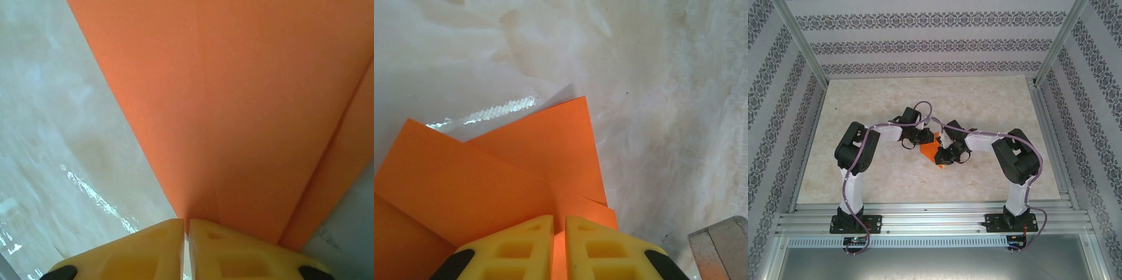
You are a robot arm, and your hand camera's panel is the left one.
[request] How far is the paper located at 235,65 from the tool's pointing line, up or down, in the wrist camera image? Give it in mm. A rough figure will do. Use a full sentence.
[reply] Relative to where the jaws point in the wrist view, the paper located at 235,65 is 53 mm up.
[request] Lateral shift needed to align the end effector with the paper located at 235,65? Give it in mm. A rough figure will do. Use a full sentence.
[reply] The off-center distance of the paper located at 235,65 from the gripper centerline is 9 mm right.
